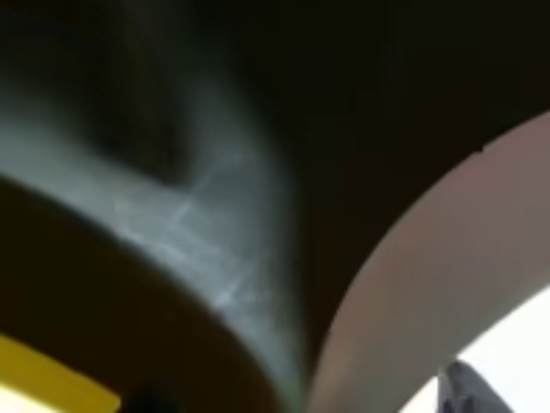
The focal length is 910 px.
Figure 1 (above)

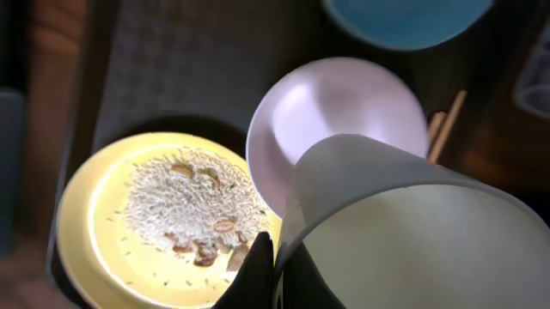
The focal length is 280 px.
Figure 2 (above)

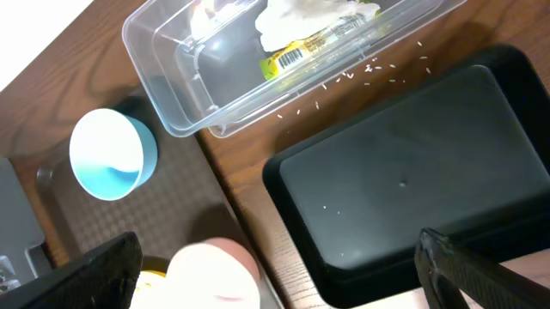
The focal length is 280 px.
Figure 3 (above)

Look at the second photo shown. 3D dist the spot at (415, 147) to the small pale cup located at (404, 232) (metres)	0.06
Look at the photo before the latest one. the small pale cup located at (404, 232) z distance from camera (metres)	0.16
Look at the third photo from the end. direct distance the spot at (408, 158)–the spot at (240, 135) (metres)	0.02
